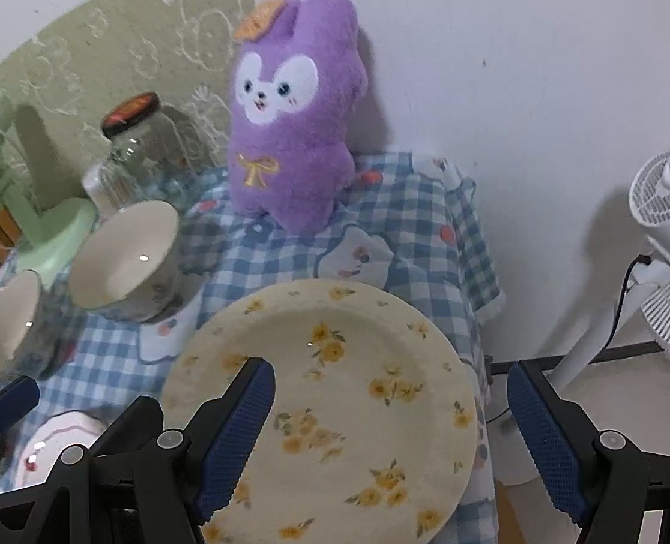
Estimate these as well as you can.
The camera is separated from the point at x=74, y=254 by 406 mm.
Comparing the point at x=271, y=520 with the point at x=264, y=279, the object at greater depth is the point at x=264, y=279.
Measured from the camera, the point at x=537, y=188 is 431 mm away.
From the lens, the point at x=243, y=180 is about 330 mm away.
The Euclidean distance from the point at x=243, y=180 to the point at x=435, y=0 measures 252 mm.
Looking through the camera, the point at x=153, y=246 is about 322 mm away.
